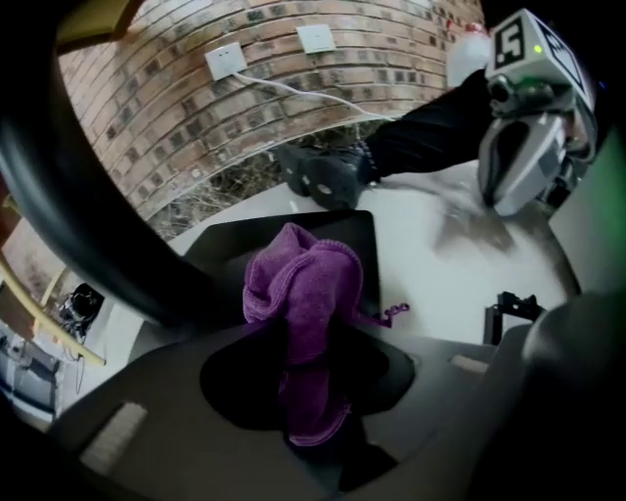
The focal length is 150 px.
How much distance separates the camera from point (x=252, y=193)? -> roughly 0.456m
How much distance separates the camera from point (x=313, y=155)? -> roughly 0.289m
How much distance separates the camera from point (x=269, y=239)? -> roughly 0.223m
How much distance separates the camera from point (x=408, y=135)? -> roughly 0.185m
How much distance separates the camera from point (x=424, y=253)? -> roughly 0.177m
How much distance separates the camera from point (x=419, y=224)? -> roughly 0.212m
